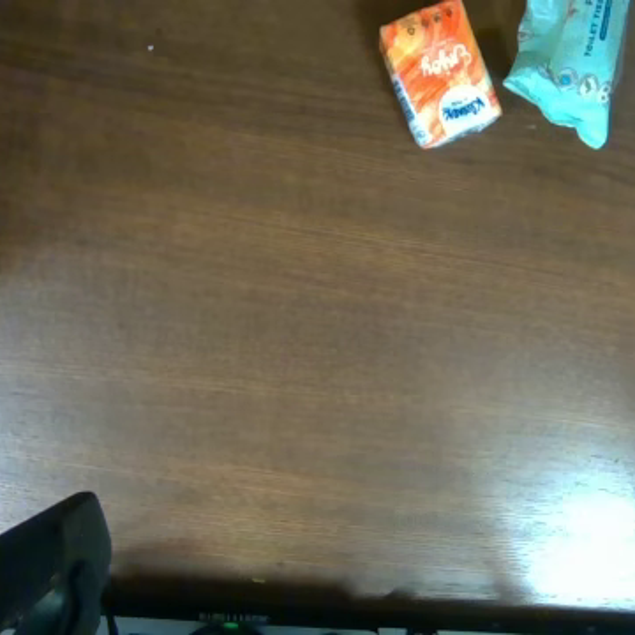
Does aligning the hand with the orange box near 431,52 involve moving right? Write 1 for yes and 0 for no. 1
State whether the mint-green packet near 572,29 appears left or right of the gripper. right
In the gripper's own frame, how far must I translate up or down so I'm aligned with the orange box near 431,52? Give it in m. up 0.065
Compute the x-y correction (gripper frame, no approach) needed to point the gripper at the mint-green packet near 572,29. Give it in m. right 0.105 and up 0.078
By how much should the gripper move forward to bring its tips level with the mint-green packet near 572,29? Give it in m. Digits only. 0.306
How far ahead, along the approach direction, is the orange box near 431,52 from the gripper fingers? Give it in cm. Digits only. 30.6
